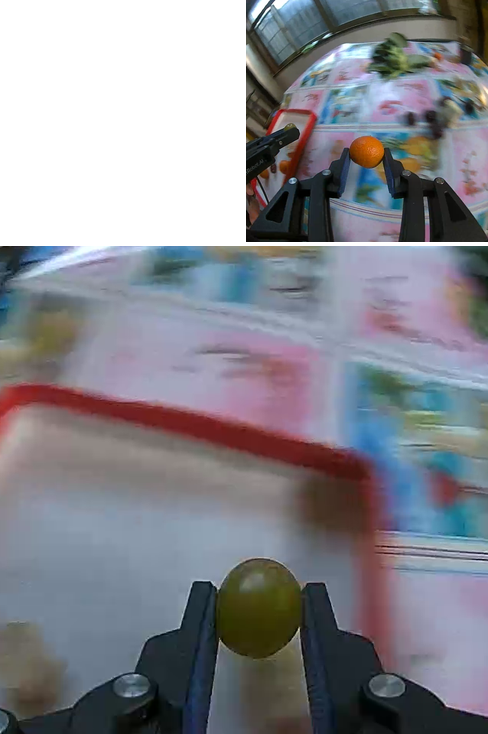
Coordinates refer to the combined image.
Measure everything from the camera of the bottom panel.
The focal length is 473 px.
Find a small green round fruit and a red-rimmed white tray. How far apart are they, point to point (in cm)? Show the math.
Small green round fruit: pixel (258, 608), depth: about 10.3 cm
Red-rimmed white tray: pixel (188, 416), depth: about 21.2 cm
Offset across the image: about 6.5 cm
Depth offset = 21.2 - 10.3 = 10.9 cm
Straight-line distance = sqrt(offset across the image^2 + depth offset^2) = sqrt(6.5^2 + 10.9^2) = 12.7 cm
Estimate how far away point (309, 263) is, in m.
0.310
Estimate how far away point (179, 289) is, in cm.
27.8
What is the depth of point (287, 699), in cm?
16.8
